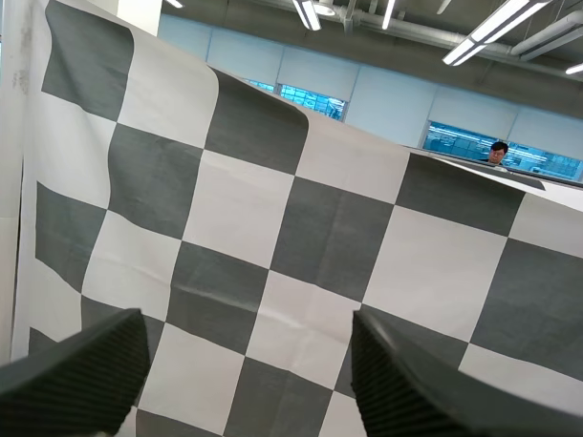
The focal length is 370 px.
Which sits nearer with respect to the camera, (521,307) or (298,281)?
(521,307)

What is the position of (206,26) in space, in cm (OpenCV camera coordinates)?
(-135.8, -309.2, 594.8)

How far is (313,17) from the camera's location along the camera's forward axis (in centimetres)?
459.6

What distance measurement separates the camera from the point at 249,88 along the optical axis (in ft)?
1.887

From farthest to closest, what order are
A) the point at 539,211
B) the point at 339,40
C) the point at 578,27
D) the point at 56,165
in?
the point at 339,40 → the point at 578,27 → the point at 56,165 → the point at 539,211

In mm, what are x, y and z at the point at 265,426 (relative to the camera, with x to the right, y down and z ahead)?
(-45, 355, 622)

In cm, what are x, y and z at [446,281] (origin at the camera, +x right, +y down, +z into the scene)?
(22.1, 9.1, 52.3)

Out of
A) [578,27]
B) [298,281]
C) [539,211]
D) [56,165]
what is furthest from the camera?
[578,27]

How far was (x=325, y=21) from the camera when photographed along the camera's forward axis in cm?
541.4

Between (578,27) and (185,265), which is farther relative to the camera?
(578,27)

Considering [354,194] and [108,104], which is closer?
[354,194]

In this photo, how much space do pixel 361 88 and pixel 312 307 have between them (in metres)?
5.557

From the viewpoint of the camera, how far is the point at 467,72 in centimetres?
519.0

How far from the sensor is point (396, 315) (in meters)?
0.546

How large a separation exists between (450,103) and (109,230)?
5.765m

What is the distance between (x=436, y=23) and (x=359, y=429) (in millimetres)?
5375

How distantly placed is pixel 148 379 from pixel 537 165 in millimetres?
6208

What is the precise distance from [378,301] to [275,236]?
7.36 inches

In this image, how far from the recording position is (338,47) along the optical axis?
544.7cm

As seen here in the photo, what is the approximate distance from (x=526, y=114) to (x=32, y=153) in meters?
6.168

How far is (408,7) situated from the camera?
471.3cm

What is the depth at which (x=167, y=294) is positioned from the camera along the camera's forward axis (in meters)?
0.637

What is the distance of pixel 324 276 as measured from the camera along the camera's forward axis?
0.576 metres
